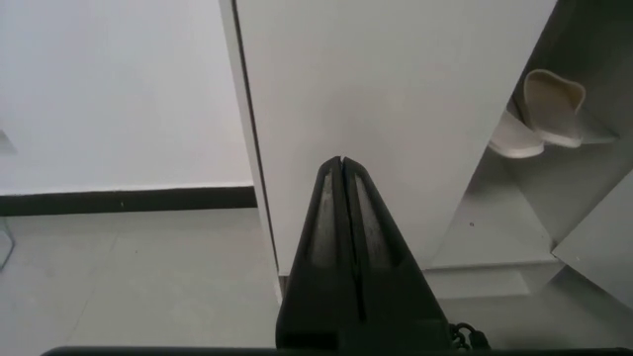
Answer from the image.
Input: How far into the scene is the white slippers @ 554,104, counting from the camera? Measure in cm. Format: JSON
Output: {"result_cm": 52.6}
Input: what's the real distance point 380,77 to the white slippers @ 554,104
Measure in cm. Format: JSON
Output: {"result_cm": 39.5}
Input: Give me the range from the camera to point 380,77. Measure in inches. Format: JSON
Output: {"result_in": 12.3}
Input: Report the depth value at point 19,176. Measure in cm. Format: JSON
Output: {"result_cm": 79.0}
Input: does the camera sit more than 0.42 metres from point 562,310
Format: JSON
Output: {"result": true}
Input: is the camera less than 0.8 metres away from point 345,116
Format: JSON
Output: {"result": true}
